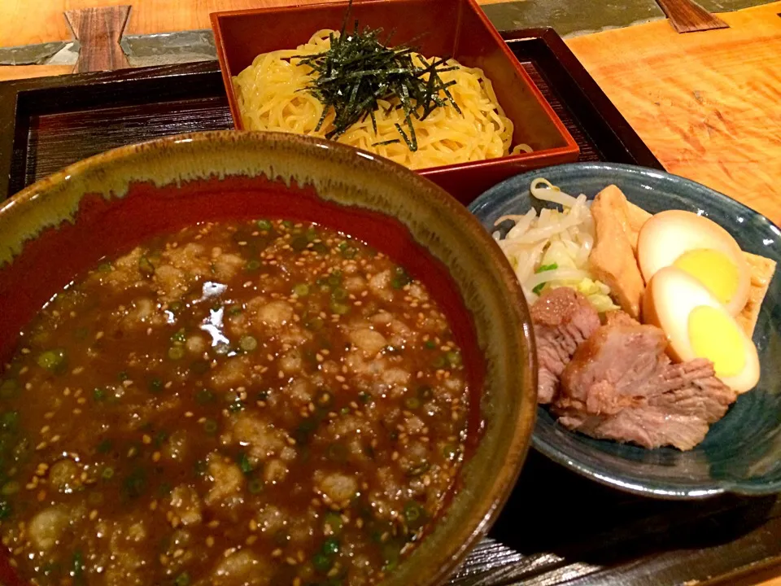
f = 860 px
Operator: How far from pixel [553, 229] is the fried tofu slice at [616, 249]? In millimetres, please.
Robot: Around 28 millimetres, point to point.
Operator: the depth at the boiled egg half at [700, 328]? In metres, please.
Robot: Looks like 0.325 metres.
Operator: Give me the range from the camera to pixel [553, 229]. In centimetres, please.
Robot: I'd say 36.0 centimetres.
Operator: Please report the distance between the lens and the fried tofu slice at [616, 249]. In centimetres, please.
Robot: Somewhere near 34.7 centimetres.
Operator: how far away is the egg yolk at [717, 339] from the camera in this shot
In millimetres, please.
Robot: It's roughly 325 millimetres from the lens.
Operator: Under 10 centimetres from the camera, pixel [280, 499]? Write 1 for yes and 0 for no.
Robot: 0
